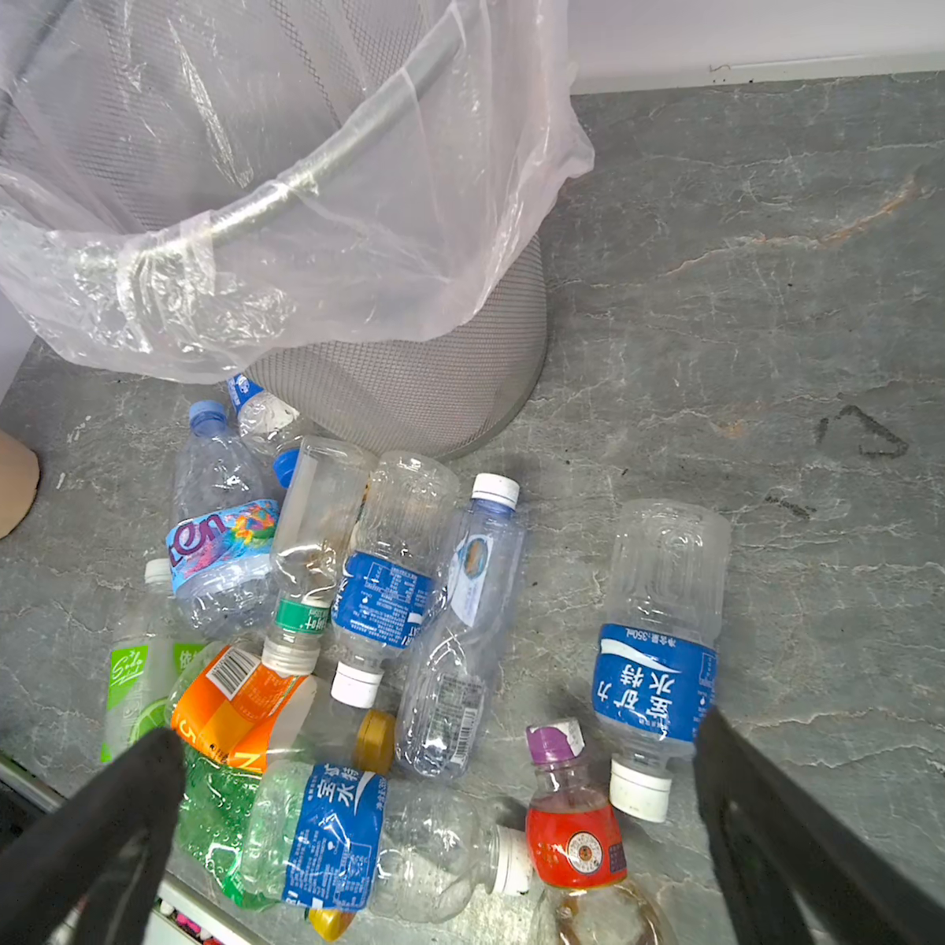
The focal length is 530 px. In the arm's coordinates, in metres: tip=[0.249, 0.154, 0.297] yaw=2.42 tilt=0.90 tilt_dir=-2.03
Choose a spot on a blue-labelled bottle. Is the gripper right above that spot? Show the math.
Blue-labelled bottle: at (658, 661)
Where the gripper would land: (573, 708)
Offset right in the picture ≈ 0.053 m
Offset up in the picture ≈ 0.024 m
Picture right, in the arm's axes = (cos(yaw), sin(yaw)) = (cos(2.42), sin(2.42)) = (-0.751, 0.661)
Picture up, in the arm's axes = (-sin(yaw), cos(yaw)) = (-0.661, -0.751)
Move = offset right * picture right + offset up * picture up = 0.053 * (-0.751, 0.661) + 0.024 * (-0.661, -0.751) = (-0.056, 0.017) m
New position = tip + move = (0.249, 0.154) + (-0.056, 0.017) = (0.193, 0.171) m
Distance to move = sqrt((-0.056)^2 + 0.017^2) = 0.059 m
Lined up (within 0.02 m)? 0.059 >= 0.02, so no
